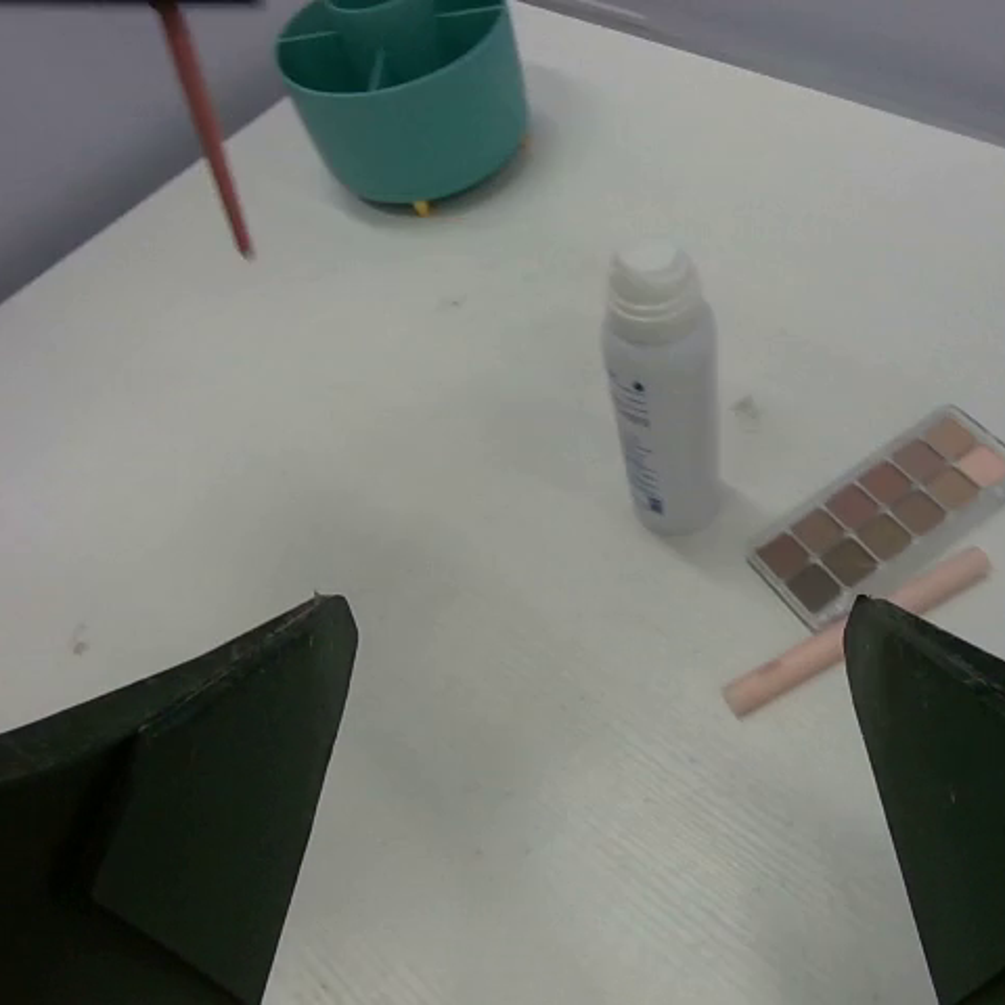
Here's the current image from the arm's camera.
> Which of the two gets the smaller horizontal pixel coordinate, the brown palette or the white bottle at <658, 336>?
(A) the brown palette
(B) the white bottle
(B) the white bottle
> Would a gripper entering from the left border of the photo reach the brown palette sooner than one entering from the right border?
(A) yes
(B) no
(B) no
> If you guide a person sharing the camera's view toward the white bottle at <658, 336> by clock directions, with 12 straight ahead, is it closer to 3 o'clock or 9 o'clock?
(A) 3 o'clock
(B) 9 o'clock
(A) 3 o'clock
